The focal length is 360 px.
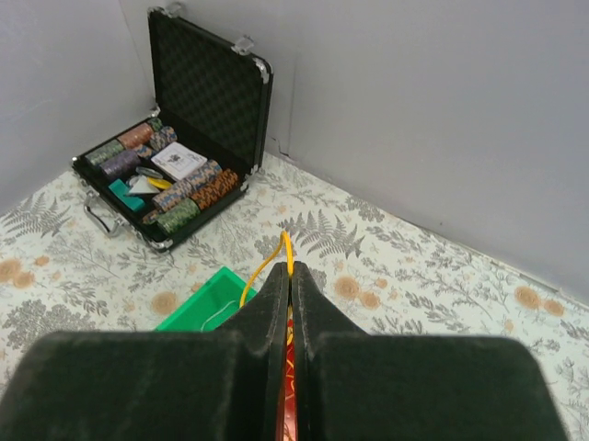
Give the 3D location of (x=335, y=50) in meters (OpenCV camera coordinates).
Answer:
(0.061, -0.261, 0.540)

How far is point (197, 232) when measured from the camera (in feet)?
2.112

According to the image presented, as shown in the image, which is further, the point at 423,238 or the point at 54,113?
the point at 54,113

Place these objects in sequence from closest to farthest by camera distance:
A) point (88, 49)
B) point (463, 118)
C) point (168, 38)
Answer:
1. point (463, 118)
2. point (168, 38)
3. point (88, 49)

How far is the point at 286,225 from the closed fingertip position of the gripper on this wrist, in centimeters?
50.8

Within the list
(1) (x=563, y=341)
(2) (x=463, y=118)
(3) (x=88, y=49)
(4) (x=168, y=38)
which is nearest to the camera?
(2) (x=463, y=118)

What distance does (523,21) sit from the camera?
39.4 centimetres

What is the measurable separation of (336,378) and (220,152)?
707 millimetres

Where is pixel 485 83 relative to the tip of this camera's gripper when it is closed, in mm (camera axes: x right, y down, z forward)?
(244, -200, 307)

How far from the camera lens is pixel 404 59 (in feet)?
1.616

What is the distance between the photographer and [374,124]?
0.589 metres

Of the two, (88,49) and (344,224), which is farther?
(88,49)

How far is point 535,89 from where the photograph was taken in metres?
0.431

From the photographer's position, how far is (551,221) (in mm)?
531

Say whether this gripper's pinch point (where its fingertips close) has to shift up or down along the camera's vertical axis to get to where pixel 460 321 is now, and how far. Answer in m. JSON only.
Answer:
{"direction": "down", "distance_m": 0.130}

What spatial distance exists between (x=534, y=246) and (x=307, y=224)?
373 millimetres

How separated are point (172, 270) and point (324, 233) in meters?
0.267

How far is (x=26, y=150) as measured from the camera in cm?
69.6

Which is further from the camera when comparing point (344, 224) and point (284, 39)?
point (344, 224)

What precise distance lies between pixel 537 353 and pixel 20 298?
79.3 centimetres

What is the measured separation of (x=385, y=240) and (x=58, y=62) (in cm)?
69.1

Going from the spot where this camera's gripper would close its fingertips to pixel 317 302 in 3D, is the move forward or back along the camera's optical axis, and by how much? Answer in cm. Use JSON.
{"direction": "back", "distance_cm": 5.0}

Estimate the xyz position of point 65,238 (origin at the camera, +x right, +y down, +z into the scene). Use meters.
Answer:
(-0.403, 0.025, 0.631)

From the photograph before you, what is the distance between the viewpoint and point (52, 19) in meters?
0.633

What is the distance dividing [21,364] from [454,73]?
0.538 metres

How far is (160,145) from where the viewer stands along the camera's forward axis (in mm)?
733

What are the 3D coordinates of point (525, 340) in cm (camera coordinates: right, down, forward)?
(34.6, 17.4, 53.6)
